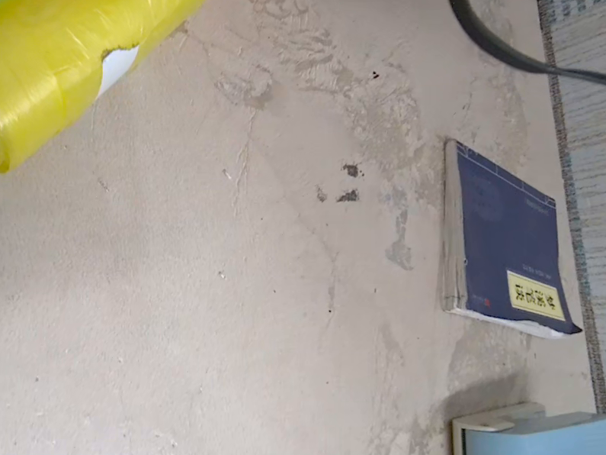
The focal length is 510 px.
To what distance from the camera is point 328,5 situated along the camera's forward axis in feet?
1.214

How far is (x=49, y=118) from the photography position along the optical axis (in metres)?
0.177

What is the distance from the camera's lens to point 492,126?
532 millimetres

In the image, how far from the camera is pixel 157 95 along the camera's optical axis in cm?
25.3

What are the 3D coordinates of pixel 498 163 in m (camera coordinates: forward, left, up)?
(0.530, -0.166, 0.050)

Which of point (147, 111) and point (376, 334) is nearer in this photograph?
point (147, 111)

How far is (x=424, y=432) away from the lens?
0.390m

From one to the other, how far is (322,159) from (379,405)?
0.157 meters

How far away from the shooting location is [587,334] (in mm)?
666

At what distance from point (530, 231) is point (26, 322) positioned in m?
0.466

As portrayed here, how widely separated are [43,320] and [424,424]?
0.292m

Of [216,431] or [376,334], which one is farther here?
[376,334]

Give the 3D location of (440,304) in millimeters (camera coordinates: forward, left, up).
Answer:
(427, -98, -58)

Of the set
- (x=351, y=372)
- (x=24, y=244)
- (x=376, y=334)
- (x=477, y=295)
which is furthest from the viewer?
(x=477, y=295)

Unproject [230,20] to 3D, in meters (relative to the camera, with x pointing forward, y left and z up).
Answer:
(0.299, 0.044, 0.107)

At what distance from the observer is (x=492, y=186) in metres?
0.495

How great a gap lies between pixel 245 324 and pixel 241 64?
0.136m

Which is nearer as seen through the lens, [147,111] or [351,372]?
[147,111]

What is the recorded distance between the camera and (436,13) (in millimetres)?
482

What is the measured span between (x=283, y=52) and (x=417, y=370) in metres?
0.227

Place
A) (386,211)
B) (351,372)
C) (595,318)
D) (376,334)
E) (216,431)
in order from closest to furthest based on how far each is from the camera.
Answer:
(216,431), (351,372), (376,334), (386,211), (595,318)

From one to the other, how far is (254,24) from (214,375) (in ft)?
0.623

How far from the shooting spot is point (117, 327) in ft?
0.722
